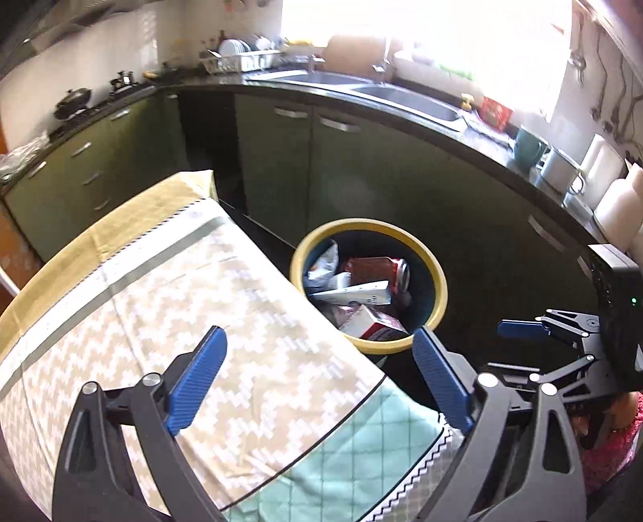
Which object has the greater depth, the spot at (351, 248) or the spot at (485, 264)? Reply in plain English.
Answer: The spot at (485, 264) is deeper.
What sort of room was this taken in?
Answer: A kitchen
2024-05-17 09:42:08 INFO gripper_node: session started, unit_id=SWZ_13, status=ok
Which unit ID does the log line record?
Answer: SWZ_13
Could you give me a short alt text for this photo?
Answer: A robot gripper in a kitchen, with a yellow-rimmed bin of rubbish on the floor beyond a patterned cloth.
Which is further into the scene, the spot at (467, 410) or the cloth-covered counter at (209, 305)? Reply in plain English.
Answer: Farther: the cloth-covered counter at (209, 305)
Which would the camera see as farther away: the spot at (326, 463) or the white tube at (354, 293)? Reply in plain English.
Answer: the white tube at (354, 293)
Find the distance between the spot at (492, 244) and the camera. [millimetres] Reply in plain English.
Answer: It's roughly 512 mm from the lens.
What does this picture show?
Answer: A gripper with blue pads reaches over a patterned cloth toward a round bin holding a can and packaging, with dark green cabinets and a sink behind it.
